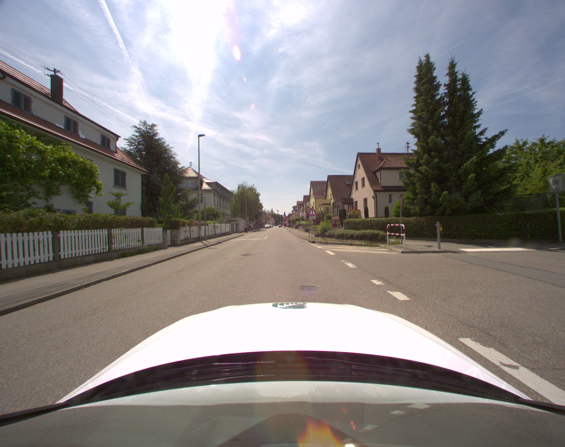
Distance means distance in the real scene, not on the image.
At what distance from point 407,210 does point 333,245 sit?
6.78 meters

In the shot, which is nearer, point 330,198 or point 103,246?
point 103,246

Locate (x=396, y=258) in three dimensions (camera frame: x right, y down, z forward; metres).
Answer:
(4.33, 1.43, 8.34)

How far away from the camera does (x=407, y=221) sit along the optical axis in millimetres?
15465

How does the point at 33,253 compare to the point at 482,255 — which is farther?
the point at 482,255

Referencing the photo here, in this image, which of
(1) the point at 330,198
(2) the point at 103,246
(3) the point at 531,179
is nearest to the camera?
(2) the point at 103,246

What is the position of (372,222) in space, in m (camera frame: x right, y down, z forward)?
(7.58, -0.02, 18.63)

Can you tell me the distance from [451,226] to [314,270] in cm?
1145

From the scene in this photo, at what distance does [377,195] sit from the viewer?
25163mm

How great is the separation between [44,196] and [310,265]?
45.3 ft

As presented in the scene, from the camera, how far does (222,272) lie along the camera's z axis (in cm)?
670

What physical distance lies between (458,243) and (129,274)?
622 inches

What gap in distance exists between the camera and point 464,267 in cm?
664

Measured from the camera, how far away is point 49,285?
5565 mm

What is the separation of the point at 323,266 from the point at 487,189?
476 inches

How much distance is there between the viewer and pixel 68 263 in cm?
786

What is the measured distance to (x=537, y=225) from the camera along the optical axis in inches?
437

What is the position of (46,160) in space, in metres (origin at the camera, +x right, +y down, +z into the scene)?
(-11.95, -3.02, 10.51)

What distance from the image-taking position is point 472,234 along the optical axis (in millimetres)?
12410

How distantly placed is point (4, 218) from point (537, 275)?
49.3ft

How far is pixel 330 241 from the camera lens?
16.1m

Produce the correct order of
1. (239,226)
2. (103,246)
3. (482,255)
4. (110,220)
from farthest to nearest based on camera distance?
(239,226) > (110,220) > (103,246) > (482,255)

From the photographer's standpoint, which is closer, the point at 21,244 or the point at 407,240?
the point at 21,244
